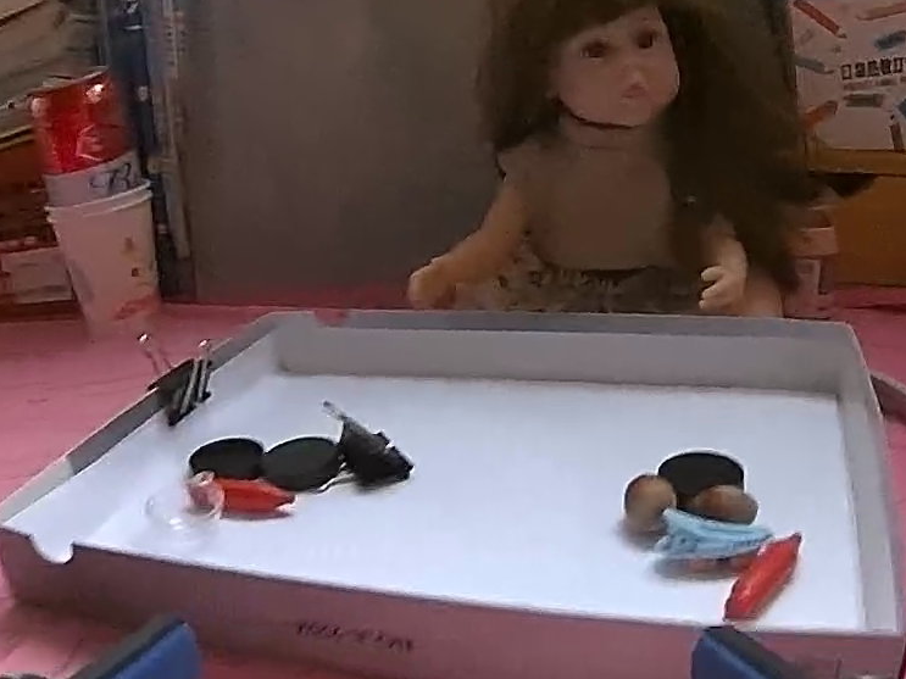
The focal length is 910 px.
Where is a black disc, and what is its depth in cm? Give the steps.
Position in the image: (304, 465)
Endpoints: (261, 464), (342, 464)
Apparent size = 342 − 261 = 81 px
True size ≈ 3.5 cm
Depth = focal length × true size ÷ apparent size = 910 × 3.5 ÷ 81 = 39.3 cm
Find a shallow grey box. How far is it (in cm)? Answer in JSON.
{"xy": [487, 574], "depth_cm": 30.9}
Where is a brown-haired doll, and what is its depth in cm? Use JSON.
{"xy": [643, 123], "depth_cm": 45.3}
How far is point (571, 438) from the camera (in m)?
0.392
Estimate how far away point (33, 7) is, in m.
0.573
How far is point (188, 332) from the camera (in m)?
0.590
